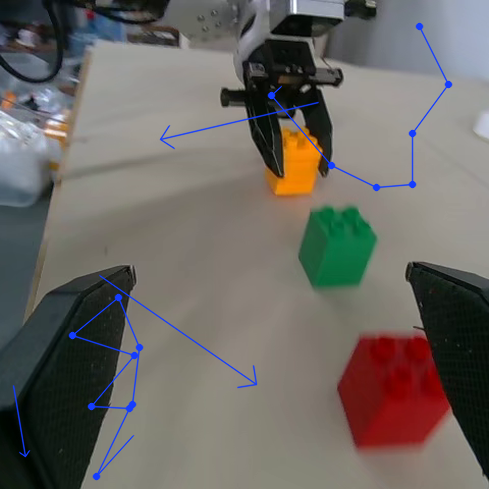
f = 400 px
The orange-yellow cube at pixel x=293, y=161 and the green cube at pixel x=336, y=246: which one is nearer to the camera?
green cube
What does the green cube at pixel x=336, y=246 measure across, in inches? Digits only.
1.8
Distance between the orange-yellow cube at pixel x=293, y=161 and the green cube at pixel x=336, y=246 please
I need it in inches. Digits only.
4.1
